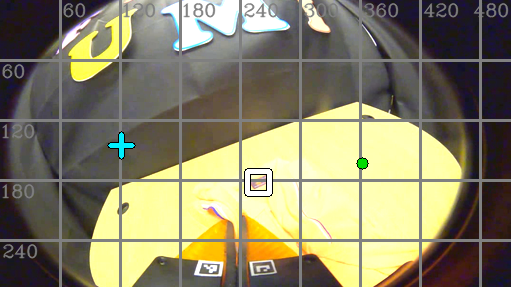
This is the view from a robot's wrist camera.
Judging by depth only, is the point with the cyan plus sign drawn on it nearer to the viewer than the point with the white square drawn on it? No.
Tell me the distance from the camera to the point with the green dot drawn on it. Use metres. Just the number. 0.282
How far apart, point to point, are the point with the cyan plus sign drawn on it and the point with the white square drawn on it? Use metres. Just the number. 0.493
